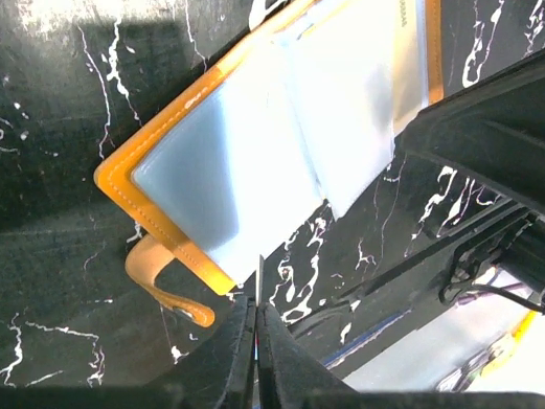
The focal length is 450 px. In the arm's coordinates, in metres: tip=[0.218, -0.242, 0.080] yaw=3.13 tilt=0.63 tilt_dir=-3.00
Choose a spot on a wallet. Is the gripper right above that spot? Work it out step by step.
Wallet: at (265, 145)
Spot straight below the gripper: (180, 224)
Offset right in the picture: about 0.041 m
Offset up in the picture: about 0.020 m
Picture right, in the arm's axes = (cos(yaw), sin(yaw)) = (cos(3.13), sin(3.13)) = (-1.000, 0.012)
Picture up, in the arm's axes = (-sin(yaw), cos(yaw)) = (-0.012, -1.000)
Move = offset right * picture right + offset up * picture up = 0.041 * (-1.000, 0.012) + 0.020 * (-0.012, -1.000) = (-0.041, -0.020) m
New position = tip + move = (0.218, -0.242) + (-0.041, -0.020) = (0.177, -0.262) m
Distance to move = sqrt((-0.041)^2 + (-0.020)^2) = 0.046 m
Lined up (within 0.02 m)? 0.046 >= 0.02, so no
